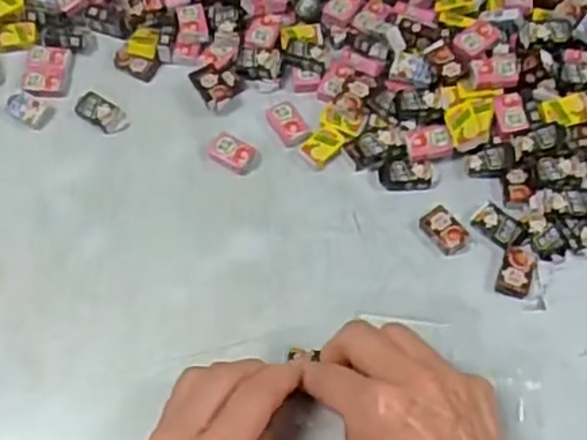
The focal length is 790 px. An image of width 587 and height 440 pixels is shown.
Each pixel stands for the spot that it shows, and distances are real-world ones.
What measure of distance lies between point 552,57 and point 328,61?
13.3 centimetres

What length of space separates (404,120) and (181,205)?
13.9 cm

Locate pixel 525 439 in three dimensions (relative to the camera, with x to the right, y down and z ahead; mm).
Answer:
(118, 111, 401)

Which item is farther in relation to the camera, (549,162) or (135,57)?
(135,57)

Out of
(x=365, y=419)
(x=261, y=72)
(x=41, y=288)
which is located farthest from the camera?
(x=261, y=72)

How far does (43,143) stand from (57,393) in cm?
15.6

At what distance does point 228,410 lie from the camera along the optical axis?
0.35 metres

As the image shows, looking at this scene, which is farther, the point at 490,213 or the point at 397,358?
the point at 490,213

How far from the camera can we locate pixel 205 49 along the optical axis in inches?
19.41

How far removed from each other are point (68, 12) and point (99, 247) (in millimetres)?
162

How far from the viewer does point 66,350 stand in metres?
0.42

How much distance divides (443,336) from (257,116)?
173 millimetres

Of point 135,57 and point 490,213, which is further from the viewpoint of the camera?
point 135,57

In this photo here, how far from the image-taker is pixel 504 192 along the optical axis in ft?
1.48

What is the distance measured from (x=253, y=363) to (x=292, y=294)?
61mm

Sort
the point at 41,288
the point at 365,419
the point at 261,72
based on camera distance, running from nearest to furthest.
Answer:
the point at 365,419, the point at 41,288, the point at 261,72

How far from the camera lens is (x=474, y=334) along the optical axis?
1.376 ft

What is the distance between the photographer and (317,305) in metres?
0.43

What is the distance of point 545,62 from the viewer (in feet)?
1.53

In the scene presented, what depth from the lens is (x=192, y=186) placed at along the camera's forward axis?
462mm

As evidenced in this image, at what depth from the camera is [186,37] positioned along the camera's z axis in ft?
1.62

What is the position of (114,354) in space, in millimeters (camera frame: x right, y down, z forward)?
(-96, 72, 417)

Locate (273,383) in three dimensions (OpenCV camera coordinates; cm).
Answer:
(-1.0, 7.7, 36.9)
